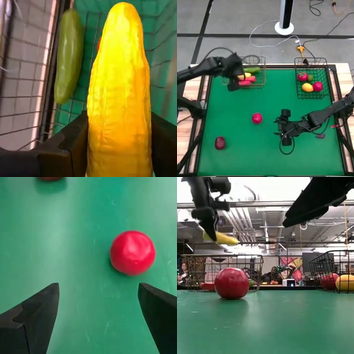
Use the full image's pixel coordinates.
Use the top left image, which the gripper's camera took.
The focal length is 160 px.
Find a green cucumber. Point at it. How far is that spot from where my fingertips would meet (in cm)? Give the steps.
Where the fingertips would meet: pixel (117, 117), depth ~ 11.0 cm
Green cucumber: pixel (67, 54), depth ~ 26.3 cm
Ahead = object depth - fingertip depth = 26.3 - 11.0 = 15.3 cm
Right of the fingertips ~ -6.9 cm
Down from the fingertips ~ -7.8 cm
Straight-line distance = sqrt(ahead**2 + right**2 + down**2) = sqrt(15.3**2 + (-6.9)**2 + (-7.8)**2) = 18.5 cm
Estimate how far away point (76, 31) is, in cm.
26.0
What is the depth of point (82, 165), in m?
0.083
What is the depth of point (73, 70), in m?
0.269
